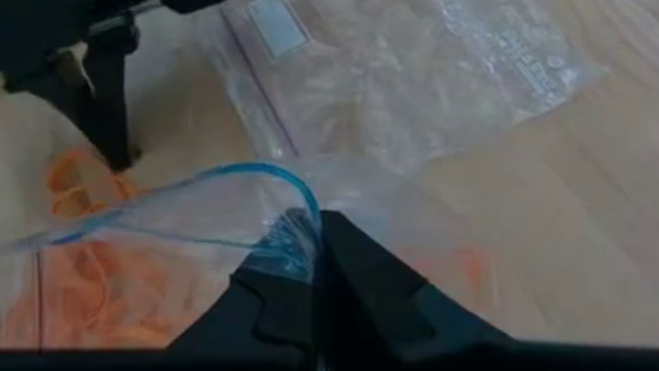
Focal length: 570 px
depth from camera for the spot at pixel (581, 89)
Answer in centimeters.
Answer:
28.7
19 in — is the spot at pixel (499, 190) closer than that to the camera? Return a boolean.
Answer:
true
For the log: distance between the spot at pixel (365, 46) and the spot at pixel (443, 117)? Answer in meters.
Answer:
0.062
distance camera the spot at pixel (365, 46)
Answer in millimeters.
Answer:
318
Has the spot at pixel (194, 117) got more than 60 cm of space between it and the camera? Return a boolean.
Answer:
false
